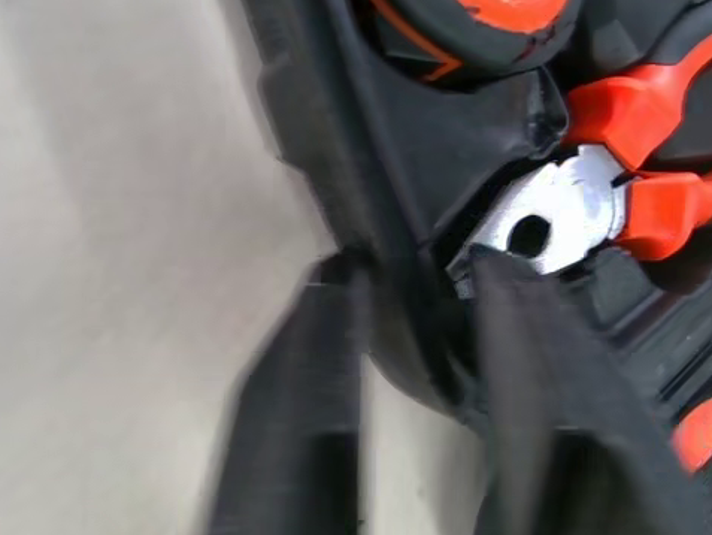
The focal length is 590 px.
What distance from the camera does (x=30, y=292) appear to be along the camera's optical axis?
3.56 inches

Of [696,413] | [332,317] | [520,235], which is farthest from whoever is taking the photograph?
[696,413]

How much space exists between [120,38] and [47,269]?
0.130 ft

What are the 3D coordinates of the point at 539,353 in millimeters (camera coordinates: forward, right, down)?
(71, 22, 10)

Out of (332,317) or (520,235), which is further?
(520,235)

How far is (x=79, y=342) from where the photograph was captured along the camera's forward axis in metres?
0.093

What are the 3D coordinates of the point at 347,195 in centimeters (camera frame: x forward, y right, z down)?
(9.4, -0.1, -1.2)

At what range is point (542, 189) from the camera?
0.345ft

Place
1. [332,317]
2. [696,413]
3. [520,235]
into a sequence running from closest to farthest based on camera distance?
[332,317] < [520,235] < [696,413]

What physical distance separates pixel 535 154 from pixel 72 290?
8.2 centimetres

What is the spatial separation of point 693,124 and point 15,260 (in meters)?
0.137

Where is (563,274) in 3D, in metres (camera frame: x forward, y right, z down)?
(0.113, 0.040, 0.001)

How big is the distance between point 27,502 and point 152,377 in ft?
0.080

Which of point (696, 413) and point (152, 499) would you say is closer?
point (152, 499)

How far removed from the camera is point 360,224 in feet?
0.312

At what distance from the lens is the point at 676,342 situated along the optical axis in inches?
4.90

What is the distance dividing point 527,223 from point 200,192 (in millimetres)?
58

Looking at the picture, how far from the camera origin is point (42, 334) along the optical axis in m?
0.091

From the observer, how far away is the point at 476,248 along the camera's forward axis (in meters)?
0.098

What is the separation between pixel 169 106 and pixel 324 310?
0.150 ft

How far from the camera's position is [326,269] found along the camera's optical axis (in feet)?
0.312

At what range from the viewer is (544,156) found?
10.8 centimetres
